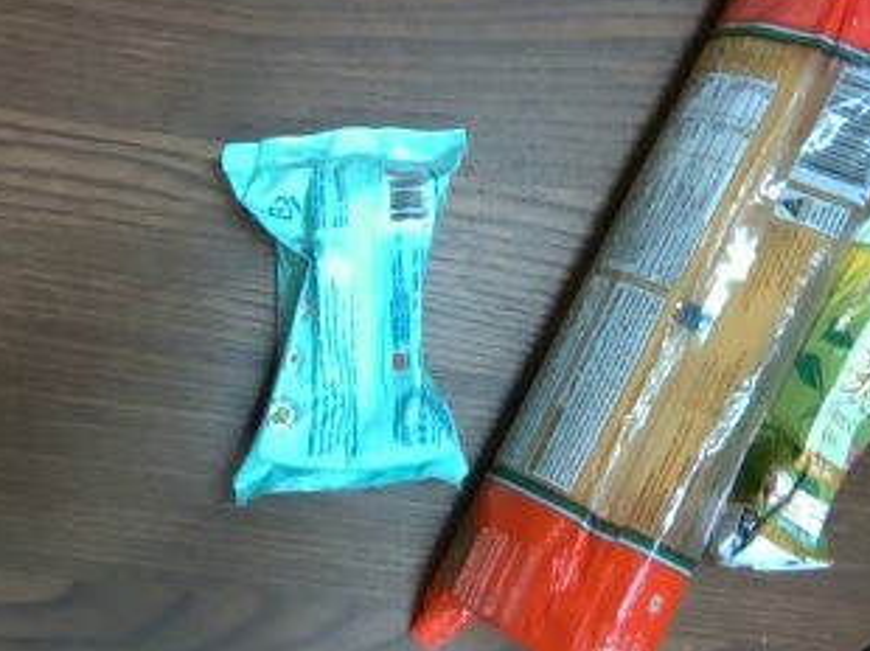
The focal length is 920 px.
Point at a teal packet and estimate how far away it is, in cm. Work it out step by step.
Position in the image: (338, 189)
Edge pixels: (343, 130), (355, 486)
Span in the image = √((355 − 343)² + (486 − 130)²) = 356 px
True span ≈ 12.3 cm
Distance = focal length × true span ÷ span in the image = 920 × 12.3 ÷ 356 = 31.8 cm
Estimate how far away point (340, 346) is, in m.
0.302
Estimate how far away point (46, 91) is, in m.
0.322
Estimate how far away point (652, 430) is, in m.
0.301
